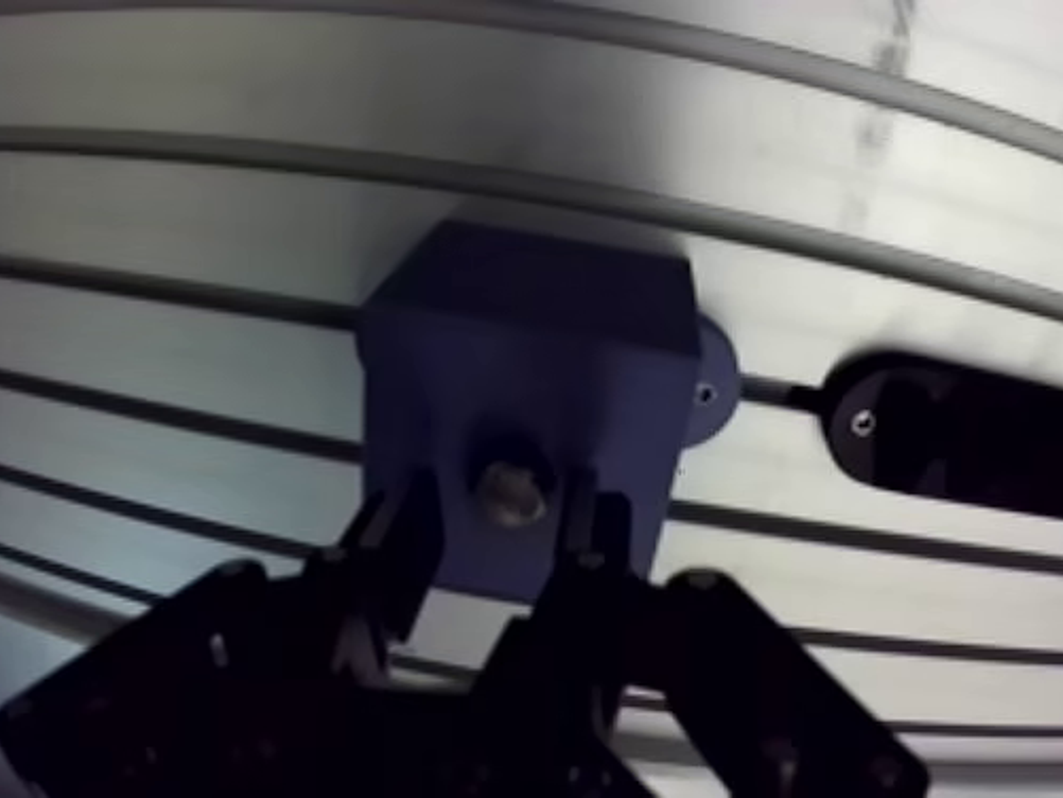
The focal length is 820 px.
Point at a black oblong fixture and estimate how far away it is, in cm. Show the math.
Pixel: (945, 431)
Opposite edges: (943, 498), (968, 368)
Size in the image = sqrt((968 - 943)^2 + (498 - 368)^2) = 132 px
Real size ≈ 4.2 cm
Distance from the camera = focal length * real size / size in the image = 820 * 4.2 / 132 = 26.1 cm
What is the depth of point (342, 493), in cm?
27.7
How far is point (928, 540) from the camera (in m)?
0.289
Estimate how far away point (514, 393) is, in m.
0.179
